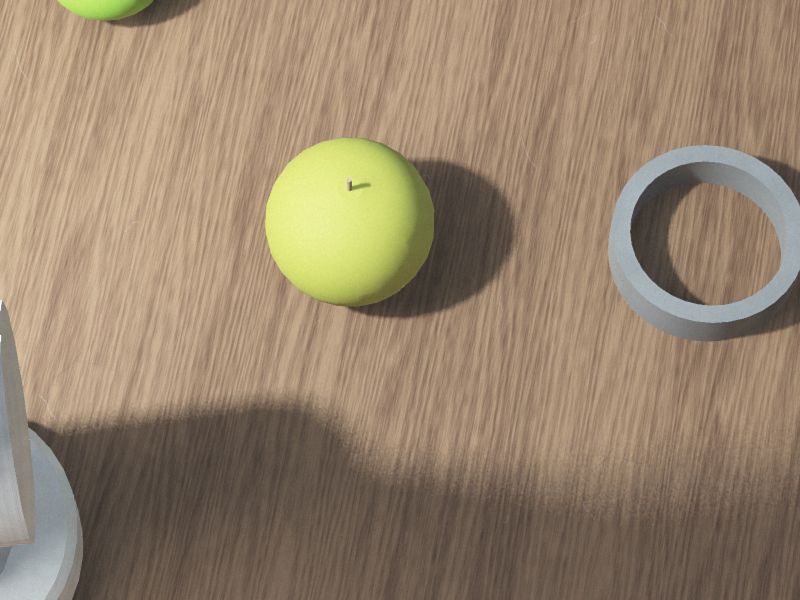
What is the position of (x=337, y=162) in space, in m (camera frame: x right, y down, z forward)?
(-0.029, -0.064, 1.281)

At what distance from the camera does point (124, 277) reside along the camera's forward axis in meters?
1.34

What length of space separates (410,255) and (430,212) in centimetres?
2.6

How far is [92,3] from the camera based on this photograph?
1.35 meters

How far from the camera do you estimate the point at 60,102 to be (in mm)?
1372

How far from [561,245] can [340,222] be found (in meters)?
0.13

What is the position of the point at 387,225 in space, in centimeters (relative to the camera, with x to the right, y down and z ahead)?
(-0.6, -3.5, 127.3)

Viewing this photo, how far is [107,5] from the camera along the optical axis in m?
1.35

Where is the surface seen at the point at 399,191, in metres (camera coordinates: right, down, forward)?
(0.000, -0.051, 1.280)

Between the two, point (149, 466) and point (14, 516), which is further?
point (149, 466)

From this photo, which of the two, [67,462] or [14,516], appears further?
[67,462]

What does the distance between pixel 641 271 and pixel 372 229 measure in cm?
13.6

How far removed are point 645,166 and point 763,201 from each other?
0.06m

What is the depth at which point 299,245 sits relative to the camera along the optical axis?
50.28 inches

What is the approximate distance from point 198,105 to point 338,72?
0.237 ft

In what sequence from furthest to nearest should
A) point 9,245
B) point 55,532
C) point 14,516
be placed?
point 9,245 > point 55,532 > point 14,516

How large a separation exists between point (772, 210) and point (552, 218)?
0.11m

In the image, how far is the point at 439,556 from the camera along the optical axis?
4.209ft

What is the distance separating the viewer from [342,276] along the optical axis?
50.31 inches

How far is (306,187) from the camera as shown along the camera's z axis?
1.28m

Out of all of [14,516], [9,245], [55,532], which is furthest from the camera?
[9,245]

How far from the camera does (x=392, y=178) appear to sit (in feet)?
4.20
